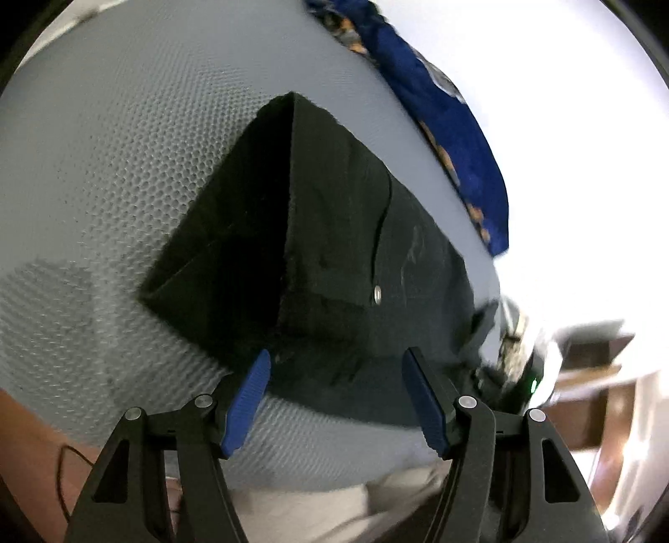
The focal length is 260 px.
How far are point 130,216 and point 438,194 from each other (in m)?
0.488

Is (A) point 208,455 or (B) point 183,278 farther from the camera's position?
(B) point 183,278

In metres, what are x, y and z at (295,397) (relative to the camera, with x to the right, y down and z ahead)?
(-0.030, 0.090, 0.187)

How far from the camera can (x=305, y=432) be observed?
189 millimetres

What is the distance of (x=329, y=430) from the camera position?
8.18 inches

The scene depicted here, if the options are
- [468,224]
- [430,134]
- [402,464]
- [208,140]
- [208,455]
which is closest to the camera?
[208,455]

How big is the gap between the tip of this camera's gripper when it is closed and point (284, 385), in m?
0.075

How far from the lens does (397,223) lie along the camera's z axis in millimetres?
262

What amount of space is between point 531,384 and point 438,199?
36.8 centimetres

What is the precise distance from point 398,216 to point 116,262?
255 millimetres

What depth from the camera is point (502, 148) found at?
48.6cm

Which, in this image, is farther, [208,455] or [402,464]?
[402,464]

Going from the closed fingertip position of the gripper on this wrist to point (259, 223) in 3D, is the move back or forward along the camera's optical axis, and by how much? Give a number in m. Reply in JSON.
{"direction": "forward", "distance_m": 0.039}

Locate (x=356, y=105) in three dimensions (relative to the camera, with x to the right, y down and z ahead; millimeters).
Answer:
(30, -246, 297)

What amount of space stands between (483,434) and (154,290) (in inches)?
6.63

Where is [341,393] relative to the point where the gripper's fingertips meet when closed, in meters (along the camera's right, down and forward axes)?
(0.006, 0.065, 0.086)

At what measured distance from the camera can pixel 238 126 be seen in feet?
0.582

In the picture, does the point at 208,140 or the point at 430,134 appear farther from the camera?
the point at 430,134

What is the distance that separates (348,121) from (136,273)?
0.289 meters

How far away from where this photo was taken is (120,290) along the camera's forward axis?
0.368ft

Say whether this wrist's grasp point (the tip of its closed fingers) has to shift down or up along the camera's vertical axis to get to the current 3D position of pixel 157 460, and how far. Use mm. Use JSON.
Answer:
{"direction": "down", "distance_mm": 24}

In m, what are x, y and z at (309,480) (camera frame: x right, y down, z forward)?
(-0.023, 0.181, 0.185)

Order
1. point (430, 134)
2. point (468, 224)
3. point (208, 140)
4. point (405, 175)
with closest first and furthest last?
point (208, 140) < point (405, 175) < point (430, 134) < point (468, 224)

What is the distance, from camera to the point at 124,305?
0.113 metres

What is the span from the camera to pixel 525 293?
3.212ft

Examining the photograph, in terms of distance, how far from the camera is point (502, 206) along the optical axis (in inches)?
22.05

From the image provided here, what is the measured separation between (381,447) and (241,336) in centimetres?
22.4
